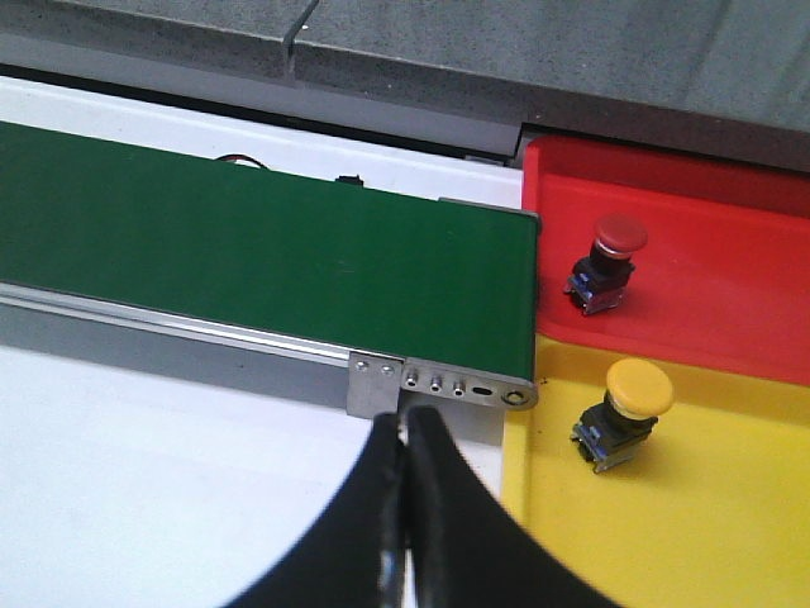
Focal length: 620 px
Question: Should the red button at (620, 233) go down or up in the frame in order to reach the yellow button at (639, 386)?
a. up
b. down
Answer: b. down

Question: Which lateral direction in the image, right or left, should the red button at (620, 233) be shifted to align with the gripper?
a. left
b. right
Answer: a. left

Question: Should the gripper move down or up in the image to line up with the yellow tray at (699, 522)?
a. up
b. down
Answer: b. down

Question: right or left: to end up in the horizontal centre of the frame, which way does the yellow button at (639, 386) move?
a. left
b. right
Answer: a. left

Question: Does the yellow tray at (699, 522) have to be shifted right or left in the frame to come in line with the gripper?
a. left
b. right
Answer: a. left

